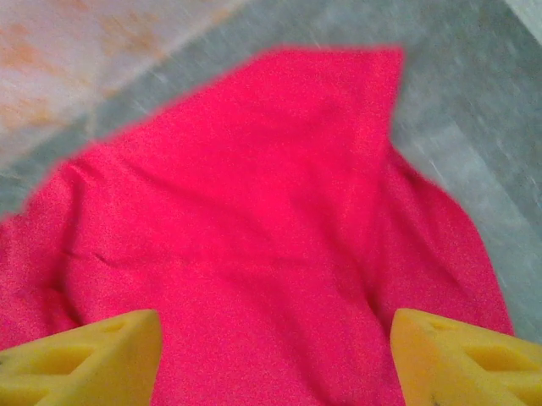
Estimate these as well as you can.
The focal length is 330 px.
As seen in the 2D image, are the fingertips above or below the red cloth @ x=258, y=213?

Below

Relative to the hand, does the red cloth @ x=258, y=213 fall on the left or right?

Left

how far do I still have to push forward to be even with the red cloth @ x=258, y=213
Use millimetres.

Approximately 175 millimetres

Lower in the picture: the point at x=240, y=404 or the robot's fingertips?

The point at x=240, y=404

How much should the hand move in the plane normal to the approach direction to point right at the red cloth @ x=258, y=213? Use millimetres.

14 millimetres left, 58 millimetres down

